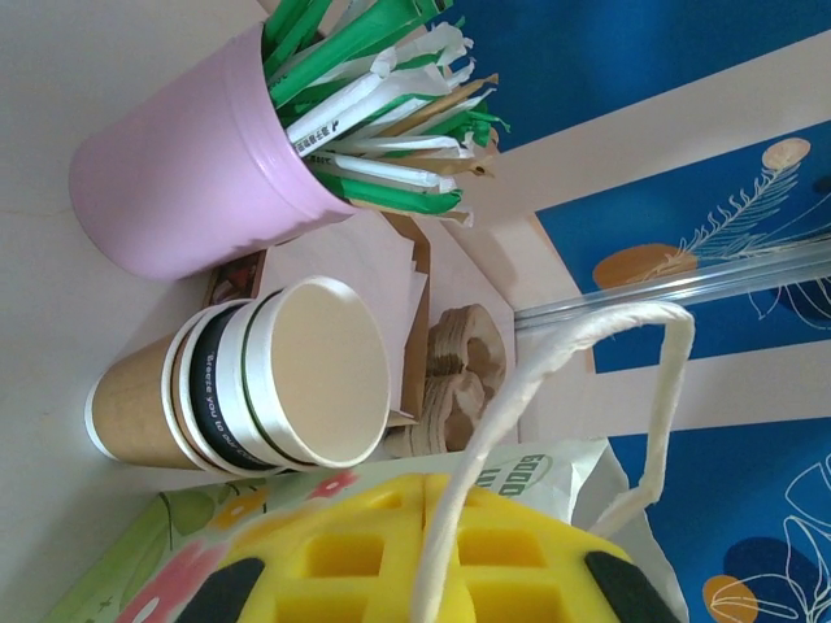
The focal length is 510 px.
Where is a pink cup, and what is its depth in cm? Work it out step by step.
Location: (181, 182)
Endpoints: (155, 94), (237, 254)
Size in the image = sqrt((237 - 155)^2 + (254 - 94)^2) = 180 px
Actual size: about 9.4 cm
Distance from the camera = focal length * actual size / size in the image = 510 * 9.4 / 180 = 26.6 cm
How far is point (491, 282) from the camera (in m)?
0.906
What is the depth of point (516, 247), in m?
0.814
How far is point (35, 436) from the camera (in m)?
0.254
